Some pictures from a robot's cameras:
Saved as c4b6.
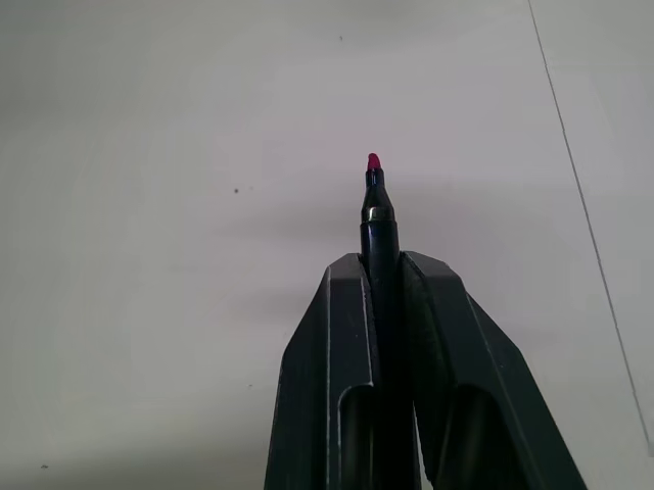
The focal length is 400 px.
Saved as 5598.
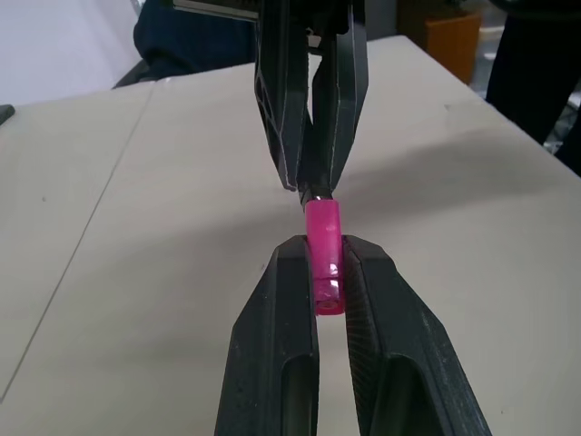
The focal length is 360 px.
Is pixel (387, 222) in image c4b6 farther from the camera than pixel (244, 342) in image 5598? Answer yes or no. yes
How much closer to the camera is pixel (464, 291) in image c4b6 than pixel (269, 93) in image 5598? 3.5 cm
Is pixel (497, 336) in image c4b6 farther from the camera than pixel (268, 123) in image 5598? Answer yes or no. no
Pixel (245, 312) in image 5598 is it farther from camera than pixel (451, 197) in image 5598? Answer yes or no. no
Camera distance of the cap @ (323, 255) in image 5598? 9.1 cm
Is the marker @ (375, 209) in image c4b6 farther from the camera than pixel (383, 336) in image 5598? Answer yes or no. yes
